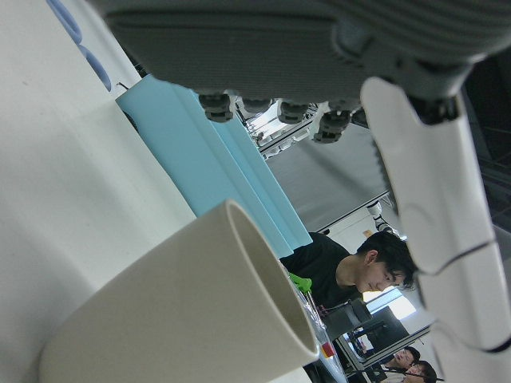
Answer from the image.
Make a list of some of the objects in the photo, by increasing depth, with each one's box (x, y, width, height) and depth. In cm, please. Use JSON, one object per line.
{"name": "white cup", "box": [39, 200, 278, 183], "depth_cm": 12.9}
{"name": "light blue box", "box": [117, 76, 194, 182], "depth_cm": 49.4}

